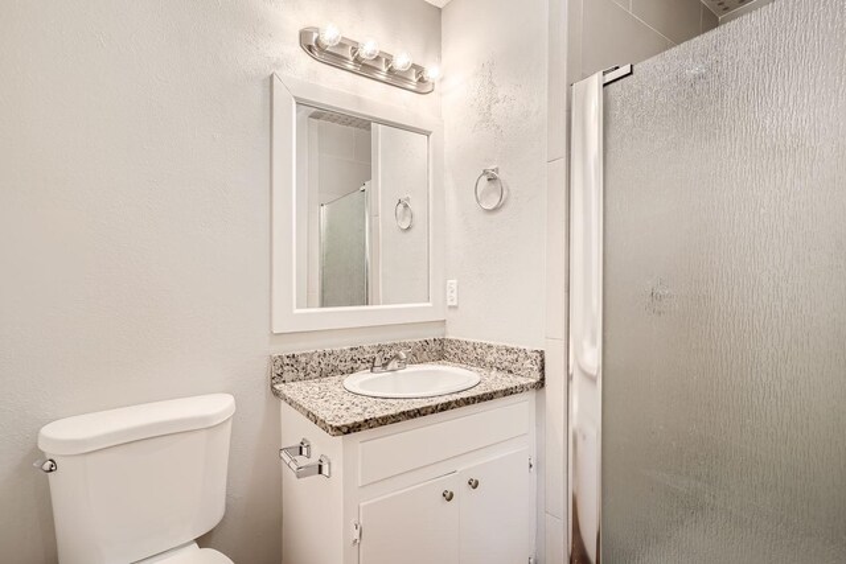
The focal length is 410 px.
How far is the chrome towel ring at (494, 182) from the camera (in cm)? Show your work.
Opposite edges: (490, 167), (490, 212)
True size ≈ 17.6 cm
Size in the image = 212 - 167 = 45 px
Depth = focal length · true size / size in the image = 410 · 17.6 / 45 = 160.4 cm
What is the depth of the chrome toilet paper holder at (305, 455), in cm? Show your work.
Opposite edges: (280, 458), (329, 459)
True size ≈ 13.5 cm
Size in the image = √((329 - 280)² + (459 - 458)²) = 49 px
Depth = focal length · true size / size in the image = 410 · 13.5 / 49 = 113.0 cm
